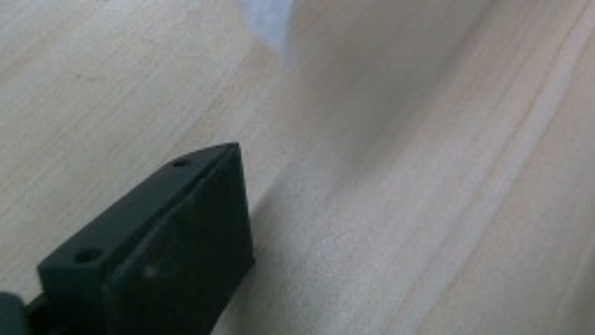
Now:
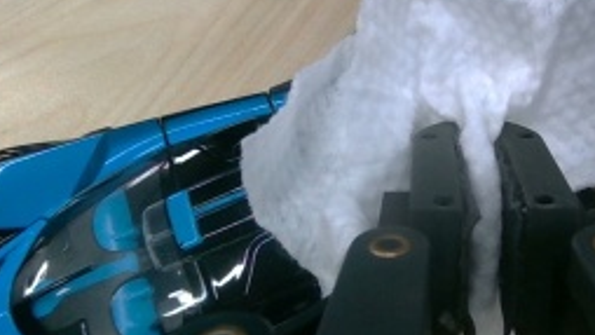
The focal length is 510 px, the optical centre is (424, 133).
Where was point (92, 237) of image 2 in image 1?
out of view
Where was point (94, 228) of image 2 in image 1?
out of view
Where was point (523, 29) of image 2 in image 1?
out of view
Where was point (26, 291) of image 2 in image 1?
out of view
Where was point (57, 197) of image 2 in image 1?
out of view
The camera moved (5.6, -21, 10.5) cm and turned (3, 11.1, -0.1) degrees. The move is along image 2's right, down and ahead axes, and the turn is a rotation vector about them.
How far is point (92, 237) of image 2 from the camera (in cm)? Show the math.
In image 1: out of view, so can't triangulate
Depth ~ 9.9 cm
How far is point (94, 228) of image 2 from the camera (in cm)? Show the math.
In image 1: out of view, so can't triangulate
Depth ~ 9.9 cm
